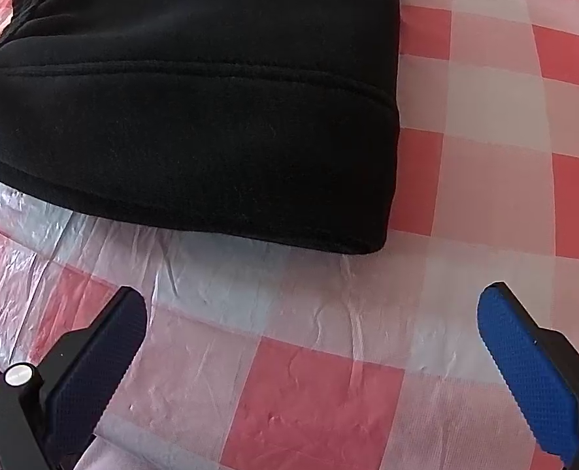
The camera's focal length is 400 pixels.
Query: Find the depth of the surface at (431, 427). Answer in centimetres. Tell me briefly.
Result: Somewhere near 13.3 cm.
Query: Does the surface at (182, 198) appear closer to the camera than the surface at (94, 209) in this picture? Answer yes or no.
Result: yes
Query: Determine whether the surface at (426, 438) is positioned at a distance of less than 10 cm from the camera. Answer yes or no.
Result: no
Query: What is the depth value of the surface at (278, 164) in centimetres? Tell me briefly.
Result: The depth is 13.7 cm.
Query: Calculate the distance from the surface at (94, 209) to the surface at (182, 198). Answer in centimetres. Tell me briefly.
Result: I'd say 5.5 cm.
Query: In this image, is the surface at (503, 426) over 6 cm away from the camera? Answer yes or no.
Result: yes
